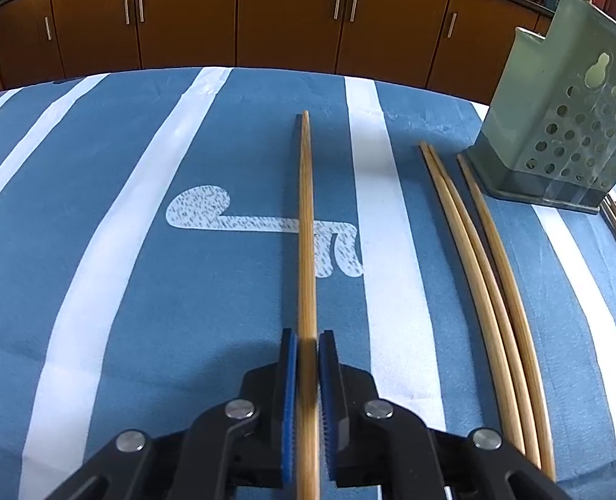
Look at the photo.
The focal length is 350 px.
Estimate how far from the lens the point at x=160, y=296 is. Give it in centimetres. Approximately 13.4cm.
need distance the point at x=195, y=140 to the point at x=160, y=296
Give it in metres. I'd say 0.113m.
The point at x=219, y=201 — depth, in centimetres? Roughly 17.3cm.
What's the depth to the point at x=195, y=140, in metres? 0.206m from the camera.
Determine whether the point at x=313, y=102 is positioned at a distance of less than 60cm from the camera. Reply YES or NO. YES
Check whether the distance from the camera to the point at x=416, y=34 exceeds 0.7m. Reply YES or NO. YES
